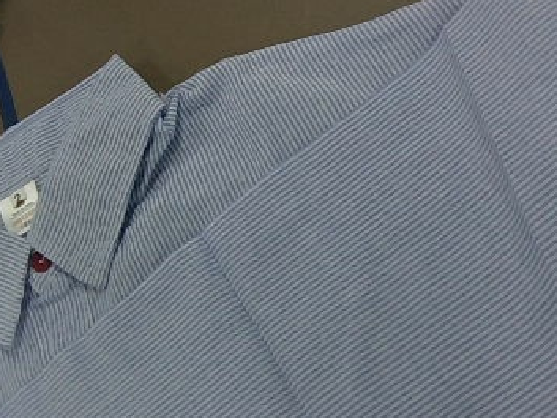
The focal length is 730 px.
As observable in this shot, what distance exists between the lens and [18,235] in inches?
15.07

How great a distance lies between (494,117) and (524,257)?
0.059 metres

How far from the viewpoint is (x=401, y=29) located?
1.124 feet

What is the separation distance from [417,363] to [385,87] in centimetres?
12.3

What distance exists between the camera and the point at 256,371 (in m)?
0.323

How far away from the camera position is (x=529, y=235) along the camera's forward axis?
29.1cm

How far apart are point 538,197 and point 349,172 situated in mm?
80

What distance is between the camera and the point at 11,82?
1.354ft

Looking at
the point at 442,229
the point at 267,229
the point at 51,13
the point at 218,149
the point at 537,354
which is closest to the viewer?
the point at 537,354

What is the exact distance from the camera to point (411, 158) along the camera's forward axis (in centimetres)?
32.2

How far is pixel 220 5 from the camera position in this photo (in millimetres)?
379

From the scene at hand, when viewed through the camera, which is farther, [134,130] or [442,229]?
[134,130]

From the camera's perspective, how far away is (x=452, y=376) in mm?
295

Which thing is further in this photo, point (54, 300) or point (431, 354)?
point (54, 300)

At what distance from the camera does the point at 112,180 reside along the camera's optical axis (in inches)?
14.16

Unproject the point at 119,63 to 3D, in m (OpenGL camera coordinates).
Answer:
(-0.084, 0.077, -0.380)

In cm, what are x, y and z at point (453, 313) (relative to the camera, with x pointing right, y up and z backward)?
(7.1, -4.2, -30.1)

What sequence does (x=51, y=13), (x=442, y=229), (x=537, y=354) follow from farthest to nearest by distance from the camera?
(x=51, y=13), (x=442, y=229), (x=537, y=354)

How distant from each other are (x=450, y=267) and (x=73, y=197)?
18.7cm

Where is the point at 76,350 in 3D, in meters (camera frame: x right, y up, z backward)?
(-0.098, -0.069, -0.352)

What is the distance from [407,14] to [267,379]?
179 millimetres

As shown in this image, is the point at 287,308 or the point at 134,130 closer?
the point at 287,308

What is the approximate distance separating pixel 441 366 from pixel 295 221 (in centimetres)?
8.8
